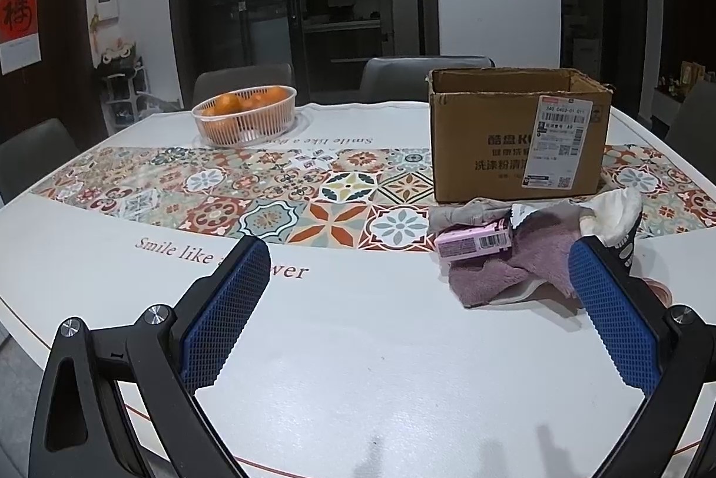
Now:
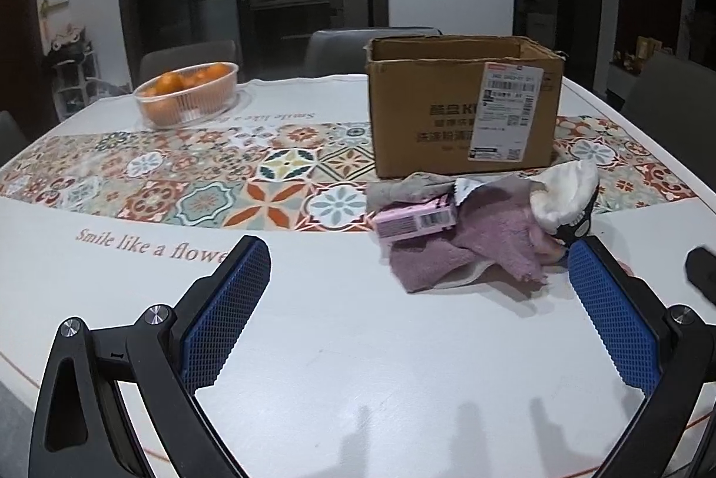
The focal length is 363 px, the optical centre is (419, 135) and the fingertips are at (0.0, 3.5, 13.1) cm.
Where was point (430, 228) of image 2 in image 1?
[488, 249]
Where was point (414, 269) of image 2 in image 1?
[471, 286]
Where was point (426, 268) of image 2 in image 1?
[483, 285]
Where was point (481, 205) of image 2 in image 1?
[535, 229]
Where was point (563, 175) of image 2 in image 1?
[609, 202]
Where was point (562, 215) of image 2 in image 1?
[607, 238]
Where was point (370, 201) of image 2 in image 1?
[432, 223]
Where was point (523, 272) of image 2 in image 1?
[571, 290]
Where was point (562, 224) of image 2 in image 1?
[608, 246]
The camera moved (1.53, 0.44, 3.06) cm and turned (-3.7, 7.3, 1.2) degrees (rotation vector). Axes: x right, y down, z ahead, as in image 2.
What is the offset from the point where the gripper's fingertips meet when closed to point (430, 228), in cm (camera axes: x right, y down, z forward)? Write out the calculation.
Match in image 1: (488, 249)
Lens distortion: too large to triangulate
Depth by eye ≈ 30.7 cm
Right of the camera ≈ 1.0 cm
Down from the camera ≈ 8.0 cm
From the fingertips = (right, down, depth) - fingertips = (1.0, 8.0, 30.7) - (0.0, 3.5, 13.1) = (1.0, 4.5, 17.6) cm
Between the fingers? no
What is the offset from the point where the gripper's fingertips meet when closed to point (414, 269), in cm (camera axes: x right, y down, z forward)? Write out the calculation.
Match in image 1: (471, 286)
Lens distortion: too large to triangulate
Depth by eye ≈ 29.0 cm
Right of the camera ≈ -0.4 cm
Down from the camera ≈ 11.2 cm
From the fingertips = (right, down, depth) - fingertips = (-0.4, 11.2, 29.0) - (0.0, 3.5, 13.1) = (-0.4, 7.7, 15.9) cm
Between the fingers? no
